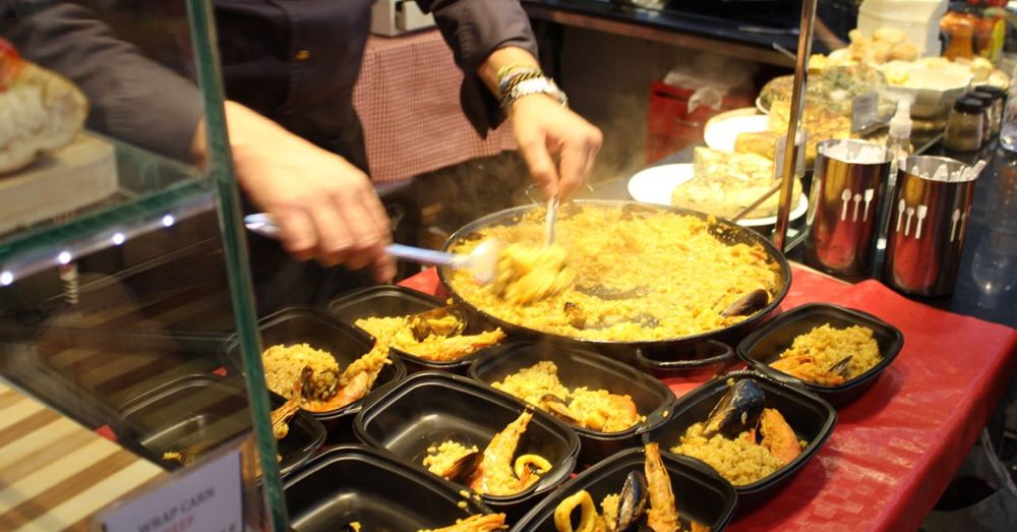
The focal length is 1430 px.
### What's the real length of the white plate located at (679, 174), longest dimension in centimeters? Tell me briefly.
22 cm, roughly.

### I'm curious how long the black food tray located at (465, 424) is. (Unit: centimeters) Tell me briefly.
19 cm, roughly.

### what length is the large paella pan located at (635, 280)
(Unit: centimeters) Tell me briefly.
close to 37 cm

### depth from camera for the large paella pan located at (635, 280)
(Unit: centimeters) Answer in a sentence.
Its depth is about 152 cm.

